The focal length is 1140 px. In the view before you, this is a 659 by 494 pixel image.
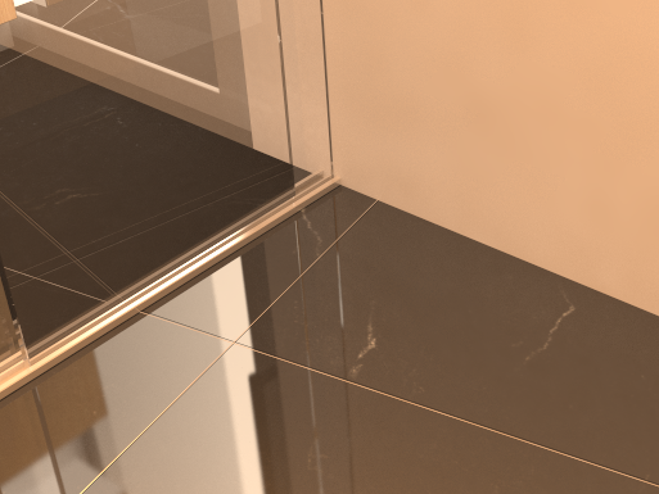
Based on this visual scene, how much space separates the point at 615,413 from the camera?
203cm

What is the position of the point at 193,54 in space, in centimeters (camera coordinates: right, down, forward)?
(-26, -37, 226)

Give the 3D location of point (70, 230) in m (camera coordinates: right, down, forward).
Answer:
(-0.48, -0.03, 2.17)

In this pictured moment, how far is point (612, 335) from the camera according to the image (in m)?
2.21

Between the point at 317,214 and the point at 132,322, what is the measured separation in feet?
1.71

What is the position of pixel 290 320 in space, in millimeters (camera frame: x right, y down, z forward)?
(-76, 148, 2318)

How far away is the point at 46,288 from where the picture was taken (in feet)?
7.16

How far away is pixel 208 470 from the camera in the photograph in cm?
199

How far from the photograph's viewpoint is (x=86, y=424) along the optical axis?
210cm

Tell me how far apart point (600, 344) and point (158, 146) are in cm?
95

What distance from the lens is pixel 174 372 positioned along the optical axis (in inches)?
86.8

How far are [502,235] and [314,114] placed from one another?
51 centimetres

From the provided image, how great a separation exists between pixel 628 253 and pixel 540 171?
0.25 metres

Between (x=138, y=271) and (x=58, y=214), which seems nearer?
(x=58, y=214)

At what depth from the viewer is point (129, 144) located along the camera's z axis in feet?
7.25

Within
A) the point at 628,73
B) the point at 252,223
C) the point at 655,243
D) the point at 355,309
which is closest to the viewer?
the point at 628,73

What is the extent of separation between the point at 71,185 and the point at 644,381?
1.12 m

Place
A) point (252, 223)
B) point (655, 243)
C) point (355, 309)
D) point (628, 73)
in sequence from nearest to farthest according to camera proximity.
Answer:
point (628, 73) → point (655, 243) → point (355, 309) → point (252, 223)

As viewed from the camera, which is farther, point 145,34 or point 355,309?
point 355,309

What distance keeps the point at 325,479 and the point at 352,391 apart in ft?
0.74

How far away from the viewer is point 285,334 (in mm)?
2281

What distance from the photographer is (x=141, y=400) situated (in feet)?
7.04
